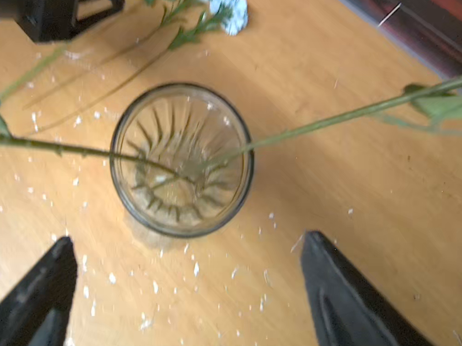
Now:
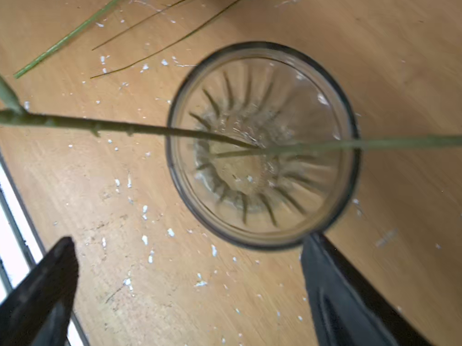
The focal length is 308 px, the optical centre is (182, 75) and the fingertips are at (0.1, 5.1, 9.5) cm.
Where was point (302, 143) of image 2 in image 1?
[216, 156]
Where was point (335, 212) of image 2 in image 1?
[241, 198]
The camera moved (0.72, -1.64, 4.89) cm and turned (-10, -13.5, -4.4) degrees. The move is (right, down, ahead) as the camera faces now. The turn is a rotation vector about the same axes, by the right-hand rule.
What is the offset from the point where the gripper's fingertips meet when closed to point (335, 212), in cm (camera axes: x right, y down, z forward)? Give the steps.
In image 1: (241, 198)
Lens distortion: small
Without the rotation = (241, 198) rotated by (10, 13.5, 4.4) degrees = (308, 152)
Shift in y = 152 - 212 = -60 px
Pixels from centre = 152 - 75 = 77 px
Depth = (focal length × move down - pixels from centre × move ahead) / shift = (308 × (-1.64) - 77 × 4.89) / (-60) = (-505.12 - 376.53) / (-60) = -881.65 / (-60) = 14.7 cm
Right of the camera ≈ 7.3 cm
Down from the camera ≈ 6.1 cm
From the fingertips = (right, down, depth) - fingertips = (7.3, 6.1, 14.7) - (0.1, 5.1, 9.5) = (7.2, 1.0, 5.2) cm
Between the fingers? no
